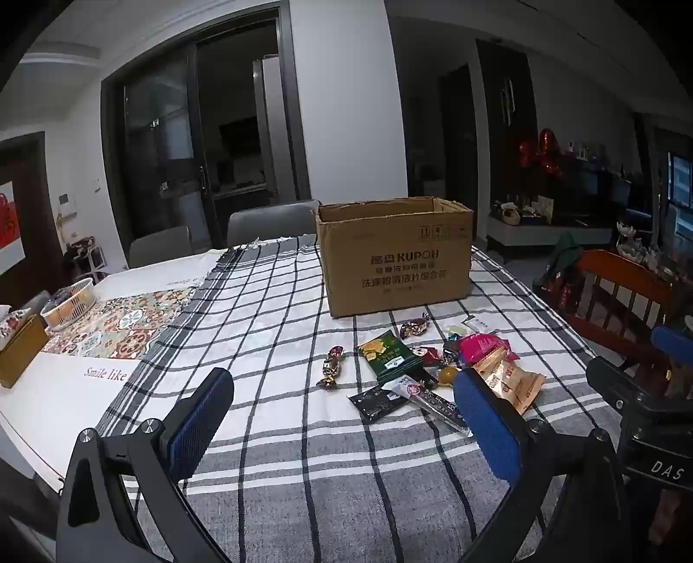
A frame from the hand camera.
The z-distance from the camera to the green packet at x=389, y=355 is 29.1 centimetres.
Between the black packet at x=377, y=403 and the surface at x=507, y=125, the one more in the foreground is the black packet at x=377, y=403.
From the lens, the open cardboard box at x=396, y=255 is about 37.1 centimetres away.
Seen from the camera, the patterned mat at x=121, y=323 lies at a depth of 47.7 centimetres.
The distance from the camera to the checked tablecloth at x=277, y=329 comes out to 40.6 centimetres.
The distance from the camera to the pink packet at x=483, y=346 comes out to 27.8 centimetres.
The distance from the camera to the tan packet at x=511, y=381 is 22.2 centimetres.
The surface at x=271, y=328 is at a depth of 41.1 centimetres.
